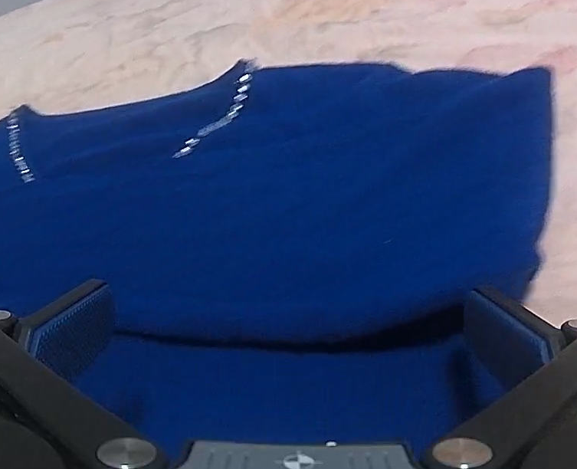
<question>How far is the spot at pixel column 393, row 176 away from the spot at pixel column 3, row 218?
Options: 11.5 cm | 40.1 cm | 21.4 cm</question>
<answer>21.4 cm</answer>
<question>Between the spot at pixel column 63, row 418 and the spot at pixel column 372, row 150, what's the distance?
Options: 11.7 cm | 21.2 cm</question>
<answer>21.2 cm</answer>
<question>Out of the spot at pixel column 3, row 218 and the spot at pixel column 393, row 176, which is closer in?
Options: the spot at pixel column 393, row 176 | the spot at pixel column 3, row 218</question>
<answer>the spot at pixel column 393, row 176</answer>
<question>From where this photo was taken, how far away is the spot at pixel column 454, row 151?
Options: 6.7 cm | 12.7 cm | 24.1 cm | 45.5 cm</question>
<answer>24.1 cm</answer>
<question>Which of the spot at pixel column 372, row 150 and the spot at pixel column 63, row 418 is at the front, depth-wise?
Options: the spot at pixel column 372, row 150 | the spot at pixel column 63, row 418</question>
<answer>the spot at pixel column 63, row 418</answer>
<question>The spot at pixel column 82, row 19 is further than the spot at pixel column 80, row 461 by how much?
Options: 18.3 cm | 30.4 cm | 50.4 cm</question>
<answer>50.4 cm</answer>
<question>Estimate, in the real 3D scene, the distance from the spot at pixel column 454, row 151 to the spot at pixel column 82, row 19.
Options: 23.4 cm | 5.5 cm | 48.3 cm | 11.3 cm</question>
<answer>48.3 cm</answer>
